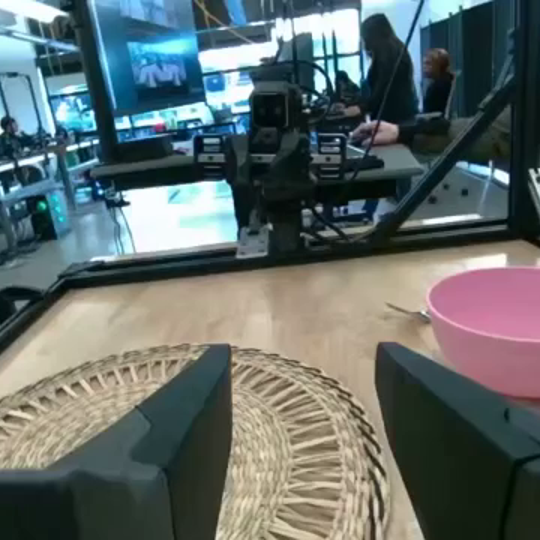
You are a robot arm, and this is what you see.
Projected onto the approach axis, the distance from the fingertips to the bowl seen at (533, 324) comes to 12.4 inches.
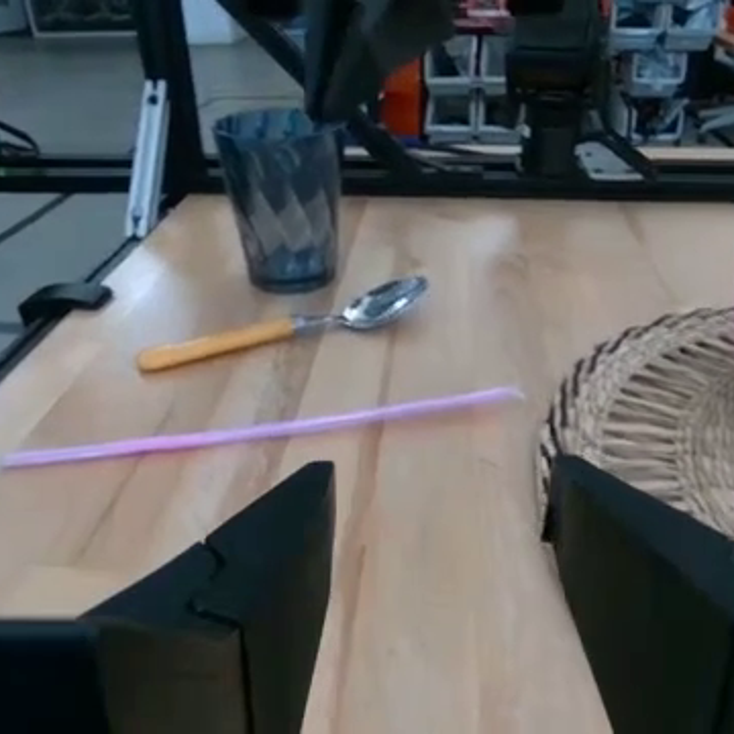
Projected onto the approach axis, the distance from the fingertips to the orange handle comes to 11.1 inches.
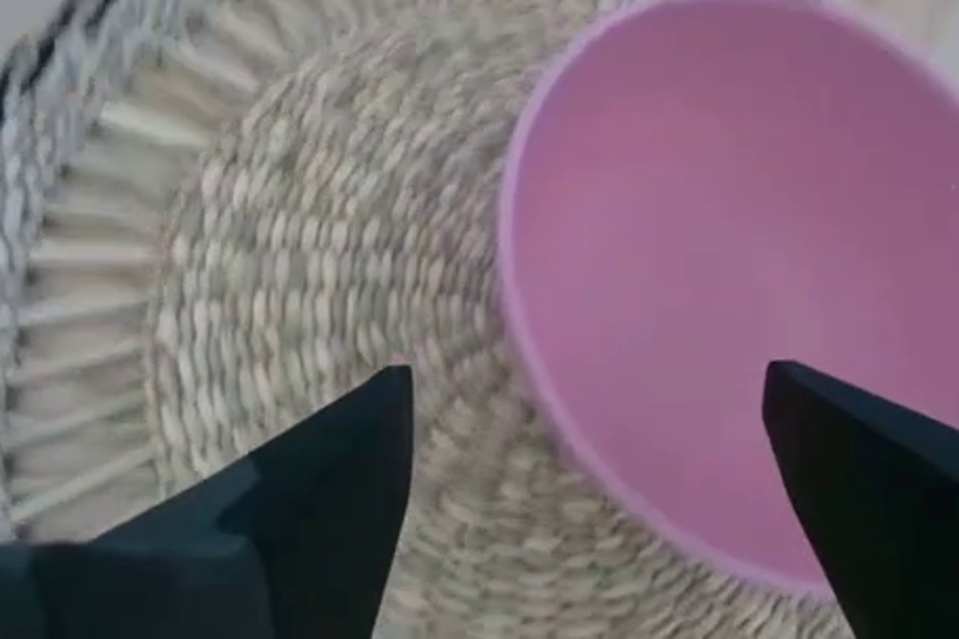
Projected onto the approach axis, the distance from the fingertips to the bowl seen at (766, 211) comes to 4.5 inches.
